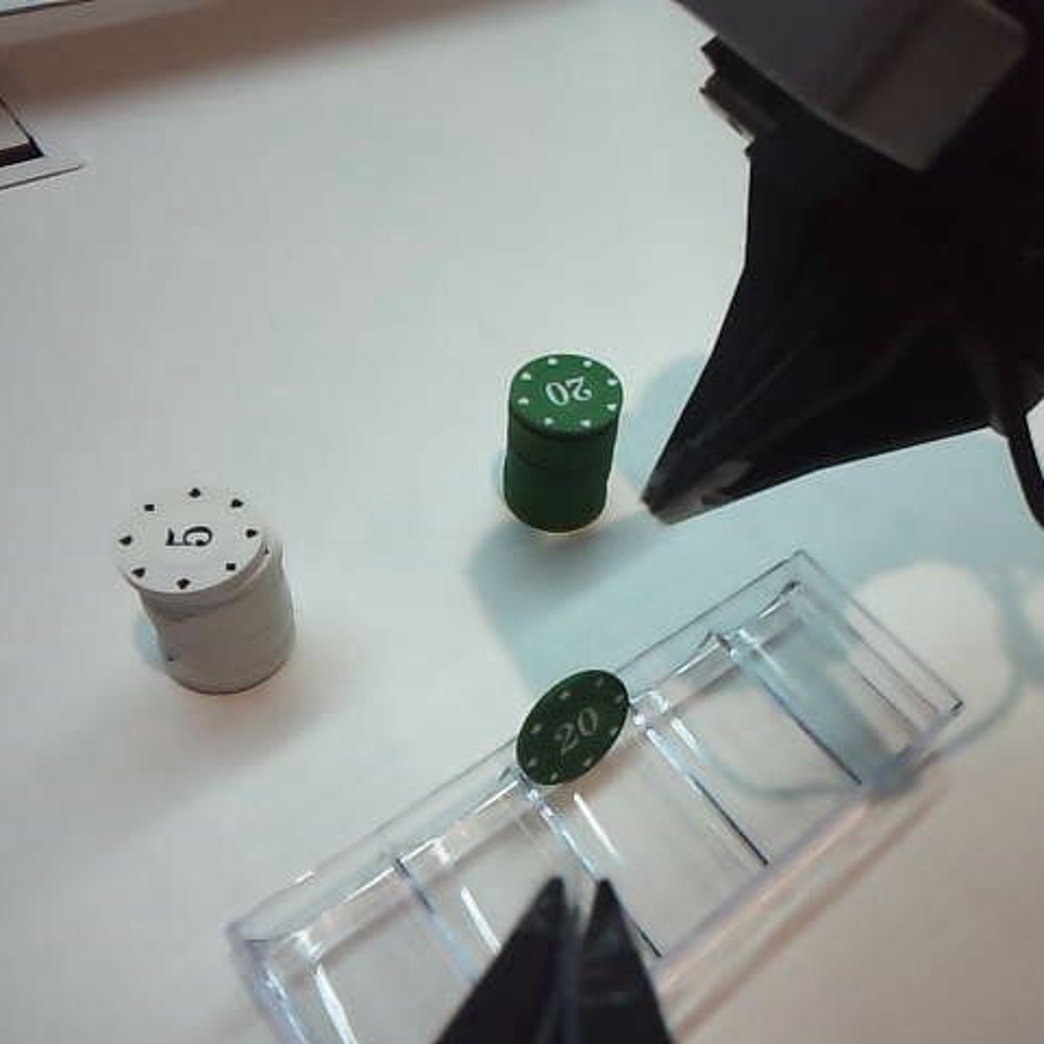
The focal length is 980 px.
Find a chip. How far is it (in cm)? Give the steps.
Location: (570, 727)
Edge pixels: (525, 775), (620, 680)
Size in pixels = √((620 - 525)² + (775 - 680)²) = 134 px
True size ≈ 3.8 cm
Distance = focal length · true size / size in pixels = 980 · 3.8 / 134 = 27.8 cm
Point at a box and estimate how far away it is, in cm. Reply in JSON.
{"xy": [827, 677], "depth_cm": 33.6}
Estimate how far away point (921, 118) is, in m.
0.149
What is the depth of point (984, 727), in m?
0.333
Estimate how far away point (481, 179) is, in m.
0.495
